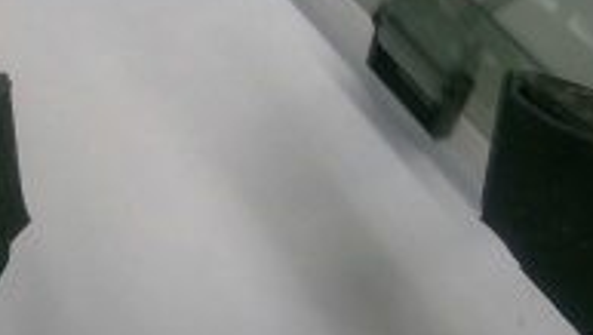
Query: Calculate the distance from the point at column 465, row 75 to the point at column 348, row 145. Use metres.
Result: 0.035
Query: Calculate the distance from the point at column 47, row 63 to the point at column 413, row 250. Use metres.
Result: 0.110
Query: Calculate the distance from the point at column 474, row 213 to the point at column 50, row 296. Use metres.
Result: 0.100
